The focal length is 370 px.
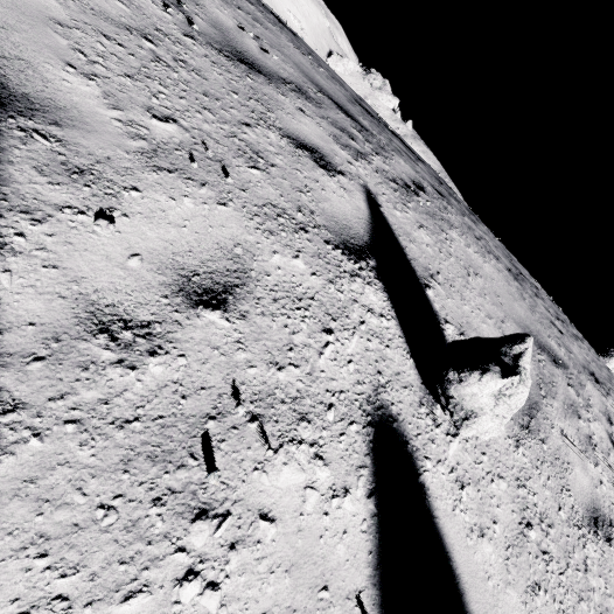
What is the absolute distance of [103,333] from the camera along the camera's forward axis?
134cm

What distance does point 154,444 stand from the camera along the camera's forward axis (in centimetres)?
129

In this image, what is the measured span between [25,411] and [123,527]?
0.44 m

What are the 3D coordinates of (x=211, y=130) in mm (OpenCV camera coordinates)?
(-597, -1121, 2342)

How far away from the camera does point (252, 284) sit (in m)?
1.85

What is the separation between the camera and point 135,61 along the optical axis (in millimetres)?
2220

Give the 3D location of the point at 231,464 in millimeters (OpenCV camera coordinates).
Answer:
(-277, 581, 1426)

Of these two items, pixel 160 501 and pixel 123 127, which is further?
pixel 123 127

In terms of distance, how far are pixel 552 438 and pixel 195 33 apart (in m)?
4.75

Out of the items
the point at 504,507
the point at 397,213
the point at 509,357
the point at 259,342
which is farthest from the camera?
the point at 397,213

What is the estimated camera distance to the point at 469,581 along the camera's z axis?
1.92 metres

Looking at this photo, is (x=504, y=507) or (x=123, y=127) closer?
(x=123, y=127)

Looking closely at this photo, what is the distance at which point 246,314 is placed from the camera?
175 cm

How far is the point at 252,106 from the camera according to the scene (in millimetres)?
2937

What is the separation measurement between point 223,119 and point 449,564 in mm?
2928

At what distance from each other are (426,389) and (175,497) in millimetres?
1693

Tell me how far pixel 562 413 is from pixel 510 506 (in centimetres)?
199

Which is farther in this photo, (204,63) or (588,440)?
(588,440)

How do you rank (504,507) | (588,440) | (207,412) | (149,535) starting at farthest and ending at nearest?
1. (588,440)
2. (504,507)
3. (207,412)
4. (149,535)

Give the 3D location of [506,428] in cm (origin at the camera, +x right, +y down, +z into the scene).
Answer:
(157, 96, 292)

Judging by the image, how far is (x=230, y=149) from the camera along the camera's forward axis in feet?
7.73

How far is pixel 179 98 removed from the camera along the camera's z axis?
7.54ft

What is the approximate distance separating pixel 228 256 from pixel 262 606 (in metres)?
1.38
